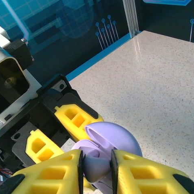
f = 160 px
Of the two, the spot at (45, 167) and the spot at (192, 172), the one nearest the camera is the spot at (45, 167).
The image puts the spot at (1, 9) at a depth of 55.7 cm.
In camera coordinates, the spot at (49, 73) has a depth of 76.5 cm.
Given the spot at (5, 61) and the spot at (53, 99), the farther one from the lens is the spot at (53, 99).
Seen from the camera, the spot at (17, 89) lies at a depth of 12.2 cm.
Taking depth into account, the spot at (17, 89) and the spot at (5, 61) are 2.5 cm apart.
